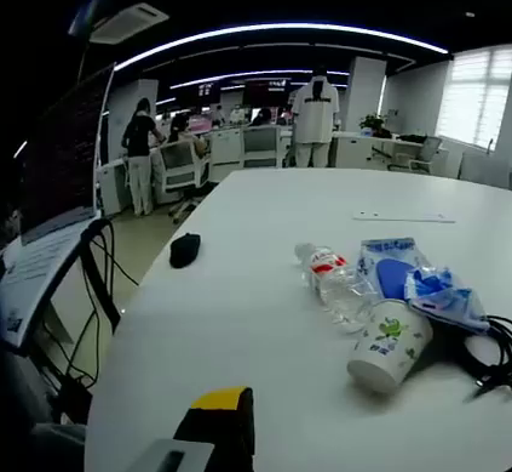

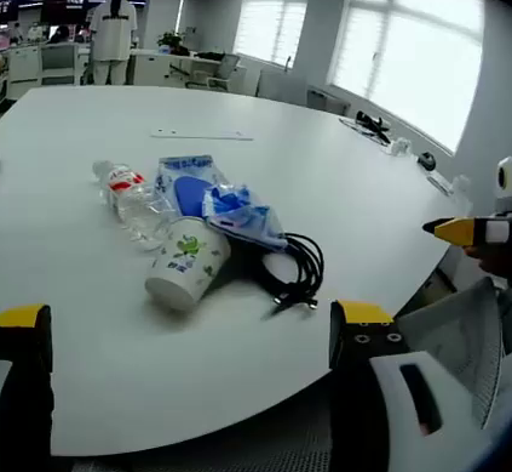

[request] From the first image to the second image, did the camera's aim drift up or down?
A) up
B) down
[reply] B
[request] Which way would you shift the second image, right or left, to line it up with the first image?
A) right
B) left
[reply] A
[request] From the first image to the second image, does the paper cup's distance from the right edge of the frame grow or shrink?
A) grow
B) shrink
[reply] A
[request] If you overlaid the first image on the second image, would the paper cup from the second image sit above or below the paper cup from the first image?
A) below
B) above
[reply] B
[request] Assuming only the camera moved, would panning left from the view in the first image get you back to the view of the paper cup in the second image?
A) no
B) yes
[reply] A
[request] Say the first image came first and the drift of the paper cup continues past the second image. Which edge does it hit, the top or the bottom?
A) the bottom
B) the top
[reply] B
